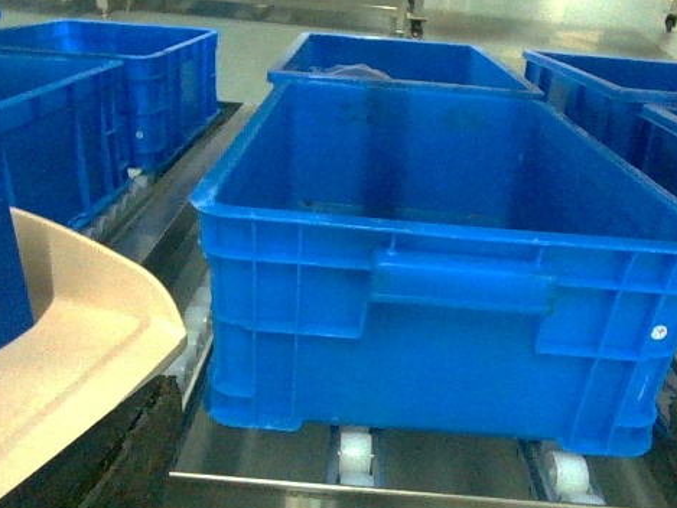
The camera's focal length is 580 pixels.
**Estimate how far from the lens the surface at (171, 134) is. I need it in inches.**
36.4

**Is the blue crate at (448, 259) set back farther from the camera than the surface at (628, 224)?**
no

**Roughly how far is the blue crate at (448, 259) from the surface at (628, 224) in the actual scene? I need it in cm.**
20.2

